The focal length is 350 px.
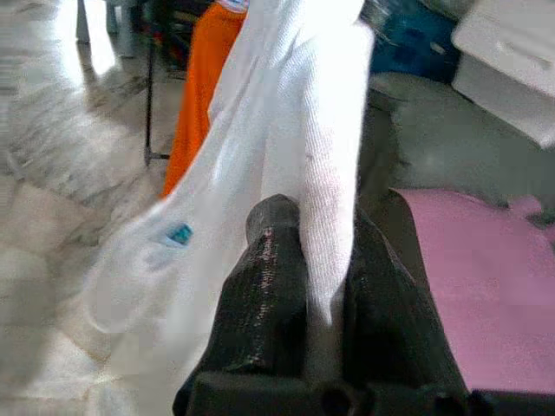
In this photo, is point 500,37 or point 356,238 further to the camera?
point 500,37

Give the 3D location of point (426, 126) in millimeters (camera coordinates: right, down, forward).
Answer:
(355, -195, 853)

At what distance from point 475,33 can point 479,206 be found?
43.2 cm

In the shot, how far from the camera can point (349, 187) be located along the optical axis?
68 millimetres

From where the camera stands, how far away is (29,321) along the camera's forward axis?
33.30 inches

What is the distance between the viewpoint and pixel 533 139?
886 millimetres

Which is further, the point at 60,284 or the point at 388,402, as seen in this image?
the point at 60,284

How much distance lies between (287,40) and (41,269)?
1.055 meters

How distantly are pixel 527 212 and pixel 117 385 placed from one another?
3.501 ft

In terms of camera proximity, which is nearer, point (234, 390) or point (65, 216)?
point (234, 390)

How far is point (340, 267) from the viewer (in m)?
0.064

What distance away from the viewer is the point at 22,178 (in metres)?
1.118

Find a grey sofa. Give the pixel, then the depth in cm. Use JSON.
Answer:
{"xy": [433, 112], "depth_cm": 87.2}

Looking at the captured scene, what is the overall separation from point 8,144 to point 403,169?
4.234ft

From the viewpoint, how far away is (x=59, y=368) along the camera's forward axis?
801mm

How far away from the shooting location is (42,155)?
1.205 meters

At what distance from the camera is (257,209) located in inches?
3.52

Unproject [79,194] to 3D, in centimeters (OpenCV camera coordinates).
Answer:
(-63.9, -3.9, 112.2)
